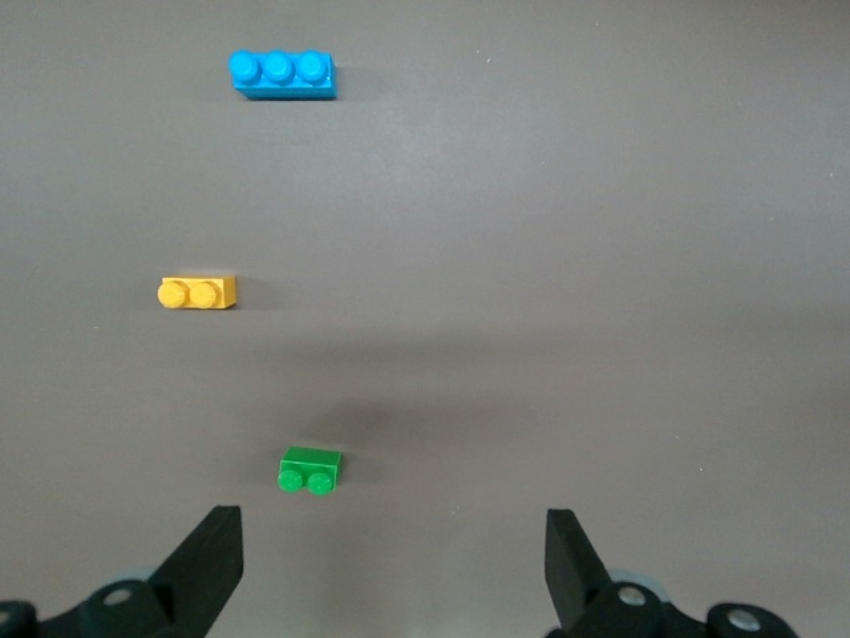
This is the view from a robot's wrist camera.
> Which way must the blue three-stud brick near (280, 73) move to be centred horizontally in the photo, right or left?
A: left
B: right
B
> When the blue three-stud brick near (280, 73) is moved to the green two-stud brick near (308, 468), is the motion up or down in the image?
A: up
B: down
B
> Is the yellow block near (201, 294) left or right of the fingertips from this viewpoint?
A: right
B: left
B
